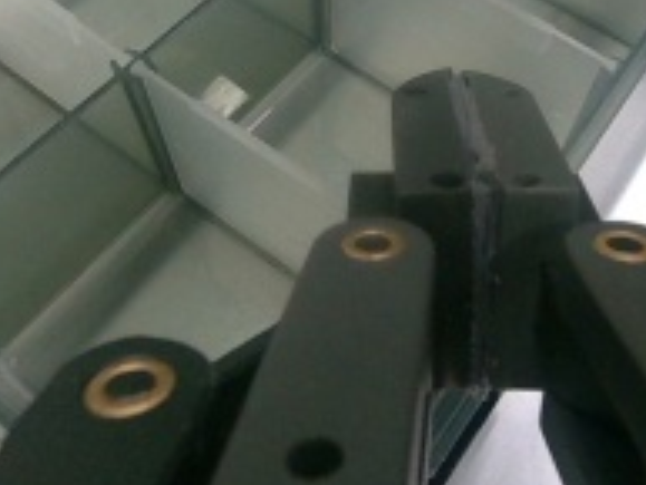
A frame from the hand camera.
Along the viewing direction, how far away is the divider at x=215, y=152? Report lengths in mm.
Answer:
The camera is 121 mm from the divider at x=215, y=152.
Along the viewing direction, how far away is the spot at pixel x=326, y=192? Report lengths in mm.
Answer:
The camera is 107 mm from the spot at pixel x=326, y=192.
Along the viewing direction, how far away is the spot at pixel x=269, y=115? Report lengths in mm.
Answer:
The camera is 162 mm from the spot at pixel x=269, y=115.
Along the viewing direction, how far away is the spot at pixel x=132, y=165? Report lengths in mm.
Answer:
The camera is 137 mm from the spot at pixel x=132, y=165.
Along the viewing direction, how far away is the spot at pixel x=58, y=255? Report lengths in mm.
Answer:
The camera is 136 mm from the spot at pixel x=58, y=255.
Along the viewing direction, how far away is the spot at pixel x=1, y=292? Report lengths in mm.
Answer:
The camera is 130 mm from the spot at pixel x=1, y=292.
